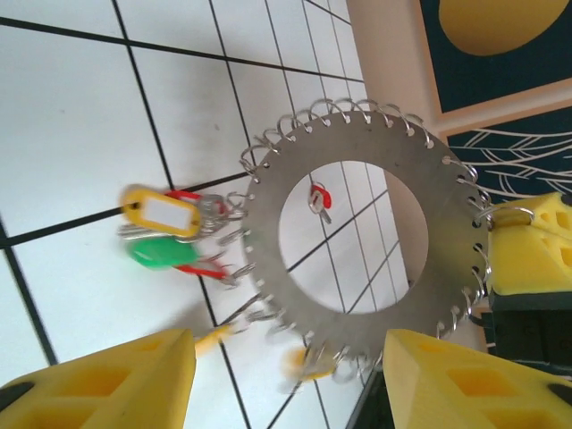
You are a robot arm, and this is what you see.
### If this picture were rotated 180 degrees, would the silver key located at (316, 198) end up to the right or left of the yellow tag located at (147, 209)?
Left

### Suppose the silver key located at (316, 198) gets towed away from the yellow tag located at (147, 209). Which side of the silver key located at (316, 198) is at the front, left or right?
Right

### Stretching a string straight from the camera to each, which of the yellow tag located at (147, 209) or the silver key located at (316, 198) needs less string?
The yellow tag

